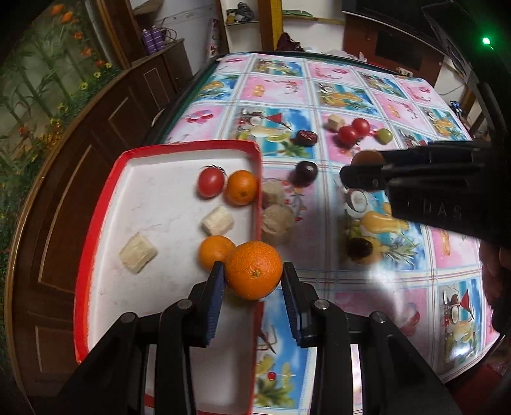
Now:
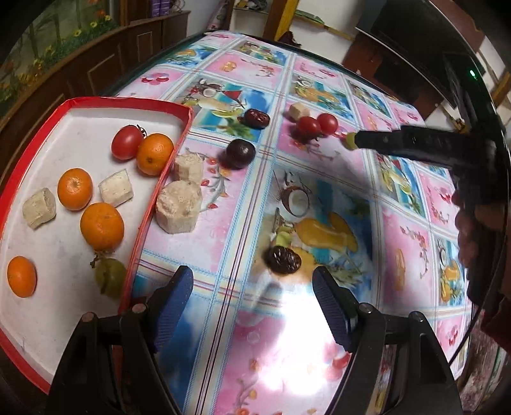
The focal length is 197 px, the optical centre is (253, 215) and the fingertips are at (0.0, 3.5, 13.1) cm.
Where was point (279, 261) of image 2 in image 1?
[358, 249]
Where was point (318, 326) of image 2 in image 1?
[392, 292]
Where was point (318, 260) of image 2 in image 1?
[383, 243]
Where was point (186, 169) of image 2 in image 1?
[273, 195]
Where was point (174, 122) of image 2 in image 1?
[241, 156]
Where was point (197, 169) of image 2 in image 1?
[280, 193]
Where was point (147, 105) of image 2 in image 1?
[212, 145]
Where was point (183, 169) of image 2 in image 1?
[271, 196]
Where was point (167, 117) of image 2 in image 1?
[233, 152]
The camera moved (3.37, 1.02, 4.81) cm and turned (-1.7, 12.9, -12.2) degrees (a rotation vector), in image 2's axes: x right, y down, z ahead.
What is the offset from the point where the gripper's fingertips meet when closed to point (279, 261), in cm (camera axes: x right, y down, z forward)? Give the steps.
Same point in image 1: (358, 249)
Lens distortion: too large to triangulate
Estimated depth: about 14.1 cm
Right of the camera = (x - centre x) * depth / focal length = (279 - 253) * 14.1 / 197 = 1.9 cm
Down from the camera = (y - centre y) * depth / focal length = (261 - 215) * 14.1 / 197 = 3.3 cm
From the fingertips = (right, down, depth) - fingertips = (1.9, 3.3, 14.1) - (0.0, 3.5, 13.1) = (1.9, -0.2, 1.0) cm
Between the fingers? maybe
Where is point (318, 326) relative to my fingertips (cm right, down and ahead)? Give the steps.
Same point in image 1: (392, 292)
Lens distortion: too large to triangulate
Estimated depth: about 13.5 cm
Right of the camera: about 5.2 cm
Down from the camera: about 8.9 cm
From the fingertips = (right, down, depth) - fingertips = (5.2, 8.9, 13.5) - (0.0, 3.5, 13.1) = (5.2, 5.4, 0.4) cm
Between the fingers? no
